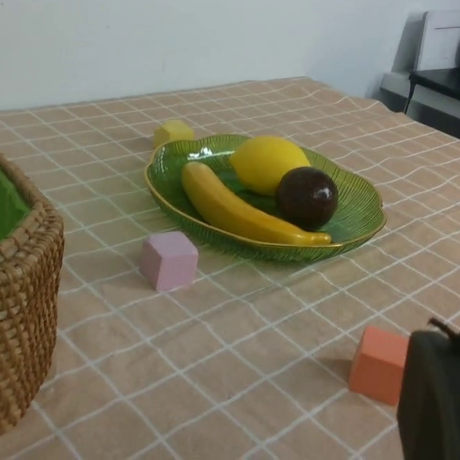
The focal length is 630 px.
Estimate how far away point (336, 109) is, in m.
1.087
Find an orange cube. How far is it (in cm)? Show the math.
Pixel: (377, 364)
Edge pixels: (370, 397), (390, 332)
Size in pixels = √((390 − 370)² + (397 − 332)²) = 68 px
True size ≈ 4.8 cm
Distance = focal length × true size / size in pixels = 630 × 4.8 / 68 = 44.5 cm
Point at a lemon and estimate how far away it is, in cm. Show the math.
Pixel: (266, 157)
Edge pixels: (241, 182), (290, 142)
Size in pixels = √((290 − 241)² + (182 − 142)²) = 63 px
True size ≈ 6.9 cm
Distance = focal length × true size / size in pixels = 630 × 6.9 / 63 = 69.0 cm
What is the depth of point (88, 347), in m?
0.455
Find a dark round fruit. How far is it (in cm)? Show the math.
Pixel: (306, 195)
Edge pixels: (280, 183), (335, 211)
Size in pixels = √((335 − 280)² + (211 − 183)²) = 62 px
True size ≈ 6.0 cm
Distance = focal length × true size / size in pixels = 630 × 6.0 / 62 = 61.0 cm
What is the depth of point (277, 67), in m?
1.190
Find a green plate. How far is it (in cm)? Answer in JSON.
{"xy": [356, 223], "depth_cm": 64.4}
